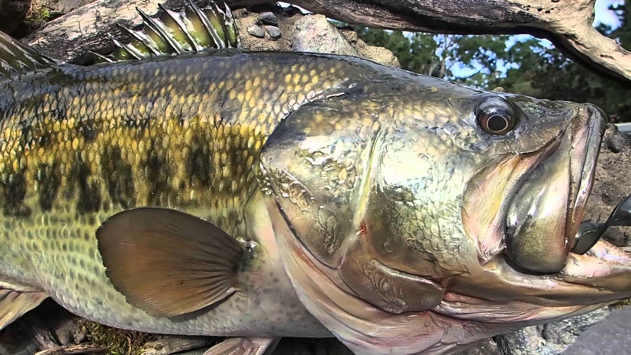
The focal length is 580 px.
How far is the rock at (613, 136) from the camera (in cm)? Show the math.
Edges: (613, 124), (614, 152)
Actual size ≈ 3.3 cm
Size in the image = √((614 − 613)² + (152 − 124)²) = 28 px
Depth = focal length × actual size ÷ size in the image = 580 × 3.3 ÷ 28 = 68.4 cm
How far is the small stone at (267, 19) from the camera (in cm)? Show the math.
Edges: (258, 19), (277, 19)
Actual size ≈ 2.2 cm
Size in the image = 277 − 258 = 19 px
Depth = focal length × actual size ÷ size in the image = 580 × 2.2 ÷ 19 = 67.2 cm
